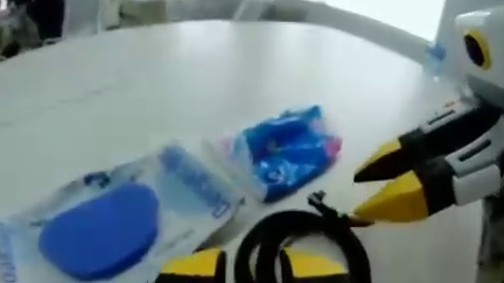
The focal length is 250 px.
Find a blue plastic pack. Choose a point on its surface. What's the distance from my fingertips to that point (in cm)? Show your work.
Where the fingertips would meet: at (246, 241), depth: about 12.4 cm
Blue plastic pack: at (277, 155), depth: about 26.1 cm
Ahead = object depth - fingertip depth = 26.1 - 12.4 = 13.7 cm
Right of the fingertips: about 3.0 cm
Down from the fingertips: about -4.1 cm
Total distance = sqrt(ahead^2 + right^2 + down^2) = sqrt(13.7^2 + 3.0^2 + (-4.1)^2) = 14.6 cm
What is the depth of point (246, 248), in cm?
17.3
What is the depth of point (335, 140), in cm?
29.0
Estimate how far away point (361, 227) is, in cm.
20.8
